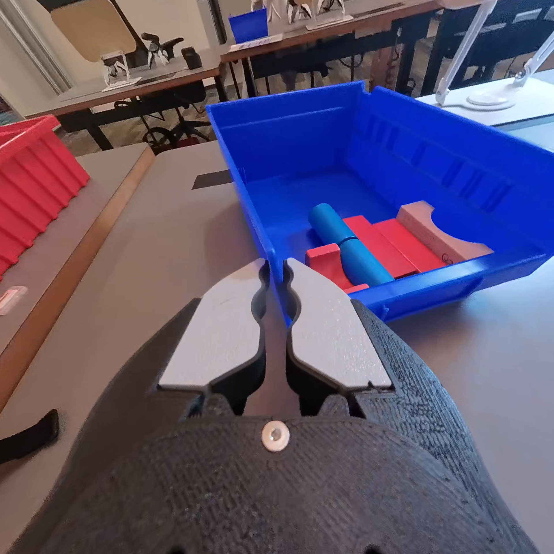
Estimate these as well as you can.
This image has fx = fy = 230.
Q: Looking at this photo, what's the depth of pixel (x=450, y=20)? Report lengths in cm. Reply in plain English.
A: The camera is separated from pixel (x=450, y=20) by 136.1cm.
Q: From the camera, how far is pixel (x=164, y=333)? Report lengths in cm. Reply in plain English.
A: Seen from the camera, pixel (x=164, y=333) lies at a depth of 7.9cm.
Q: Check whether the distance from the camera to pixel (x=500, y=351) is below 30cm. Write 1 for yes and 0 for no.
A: 1
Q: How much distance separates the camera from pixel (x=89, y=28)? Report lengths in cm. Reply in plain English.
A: Seen from the camera, pixel (x=89, y=28) lies at a depth of 125.2cm.
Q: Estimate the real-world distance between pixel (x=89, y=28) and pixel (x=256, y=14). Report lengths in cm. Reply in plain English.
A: The distance from pixel (x=89, y=28) to pixel (x=256, y=14) is 90.8cm.
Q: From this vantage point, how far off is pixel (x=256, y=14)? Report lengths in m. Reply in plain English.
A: Along the camera's viewing axis, pixel (x=256, y=14) is 1.231m out.
